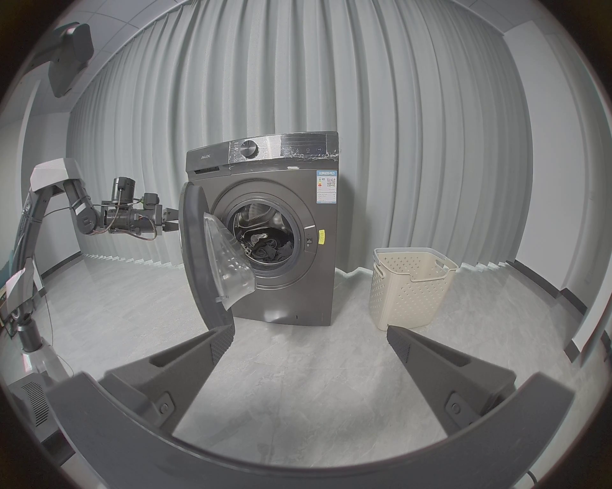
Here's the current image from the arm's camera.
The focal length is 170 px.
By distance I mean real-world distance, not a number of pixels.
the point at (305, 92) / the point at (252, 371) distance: 151.0cm
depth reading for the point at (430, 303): 64.1cm
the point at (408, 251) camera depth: 81.4cm
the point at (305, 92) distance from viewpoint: 81.3cm
